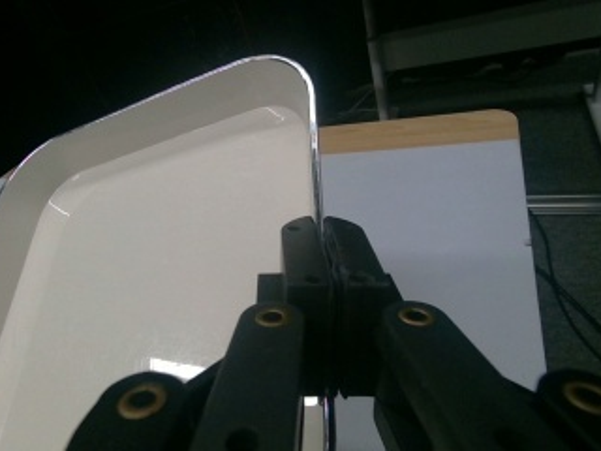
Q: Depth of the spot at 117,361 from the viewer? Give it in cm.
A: Approx. 16.7 centimeters.
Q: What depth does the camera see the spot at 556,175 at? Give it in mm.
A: Approx. 1304 millimeters.
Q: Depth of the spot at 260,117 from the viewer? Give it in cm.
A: Approx. 20.9 centimeters.
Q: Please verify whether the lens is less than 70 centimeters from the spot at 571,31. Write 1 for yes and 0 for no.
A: 0
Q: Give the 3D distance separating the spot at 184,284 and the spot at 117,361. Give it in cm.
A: Approx. 4.2 centimeters.
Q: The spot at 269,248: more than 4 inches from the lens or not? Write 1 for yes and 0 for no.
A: 1
